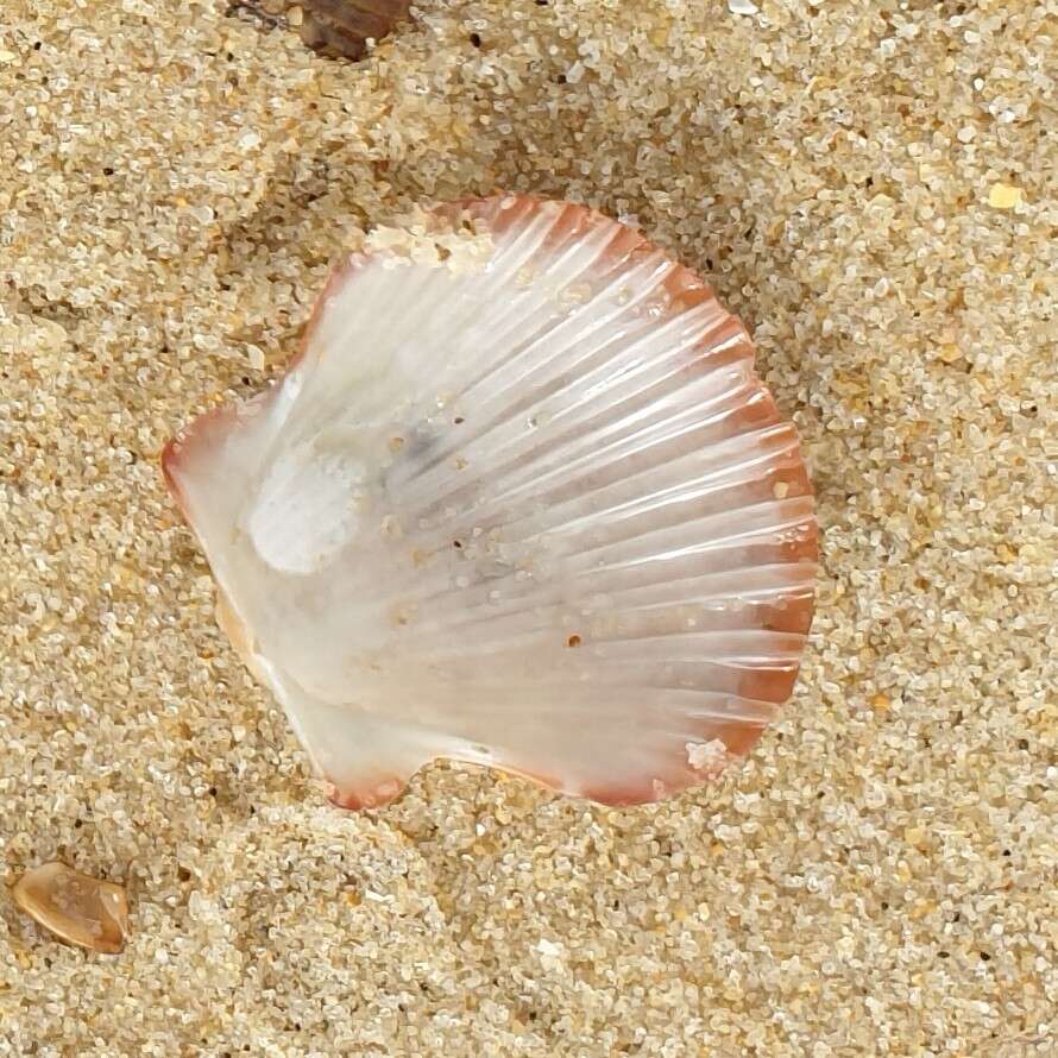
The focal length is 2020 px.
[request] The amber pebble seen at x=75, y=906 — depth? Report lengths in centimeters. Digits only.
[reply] 11.5
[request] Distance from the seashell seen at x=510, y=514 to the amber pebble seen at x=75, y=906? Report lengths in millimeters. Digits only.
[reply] 35
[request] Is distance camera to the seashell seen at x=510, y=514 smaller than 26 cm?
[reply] Yes.
